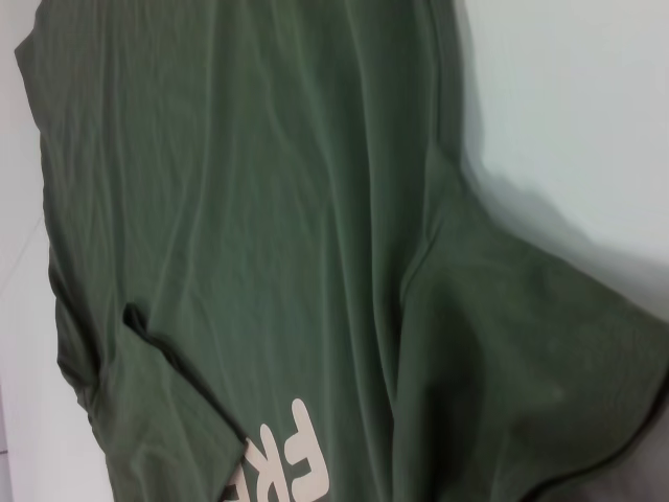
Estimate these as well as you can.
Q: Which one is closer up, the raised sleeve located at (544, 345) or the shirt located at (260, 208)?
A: the raised sleeve
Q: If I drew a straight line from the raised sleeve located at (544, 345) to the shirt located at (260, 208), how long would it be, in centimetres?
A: 18.0 centimetres
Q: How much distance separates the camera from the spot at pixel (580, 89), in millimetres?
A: 197 millimetres
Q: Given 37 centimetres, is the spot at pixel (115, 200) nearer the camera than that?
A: nope
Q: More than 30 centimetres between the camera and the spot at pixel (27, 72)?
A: yep
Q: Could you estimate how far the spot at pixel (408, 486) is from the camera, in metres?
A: 0.227 metres
